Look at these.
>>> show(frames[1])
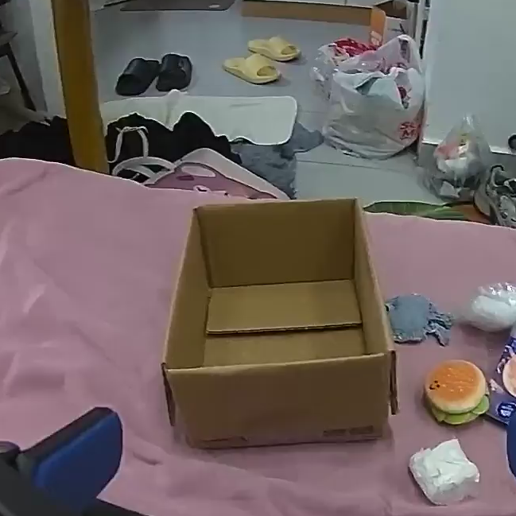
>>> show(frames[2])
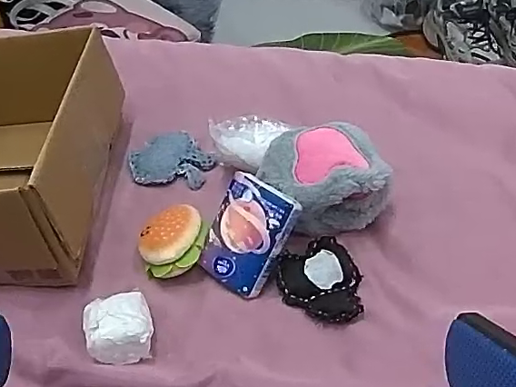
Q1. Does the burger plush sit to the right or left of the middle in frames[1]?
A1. right

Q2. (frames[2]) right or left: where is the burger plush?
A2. left

